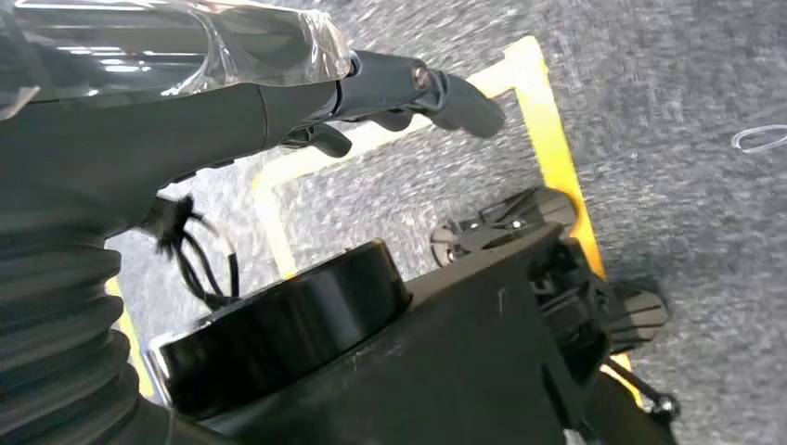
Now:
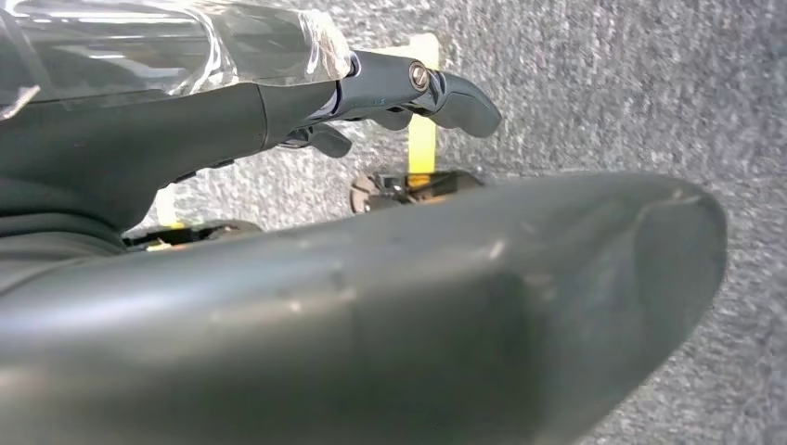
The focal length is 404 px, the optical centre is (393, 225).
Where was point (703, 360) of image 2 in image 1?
out of view
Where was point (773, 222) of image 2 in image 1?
out of view
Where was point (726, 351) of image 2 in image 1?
out of view
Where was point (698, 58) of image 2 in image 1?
out of view
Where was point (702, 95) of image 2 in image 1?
out of view
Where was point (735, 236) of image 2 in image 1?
out of view
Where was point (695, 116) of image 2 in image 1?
out of view
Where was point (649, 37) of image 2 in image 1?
out of view
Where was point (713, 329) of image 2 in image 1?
out of view
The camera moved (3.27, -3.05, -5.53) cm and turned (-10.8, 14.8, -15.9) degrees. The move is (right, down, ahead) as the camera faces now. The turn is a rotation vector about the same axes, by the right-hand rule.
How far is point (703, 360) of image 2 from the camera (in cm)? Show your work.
In image 1: out of view, so can't triangulate
Depth ≈ 63.1 cm
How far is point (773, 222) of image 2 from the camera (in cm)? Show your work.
In image 1: out of view, so can't triangulate
Depth ≈ 56.1 cm
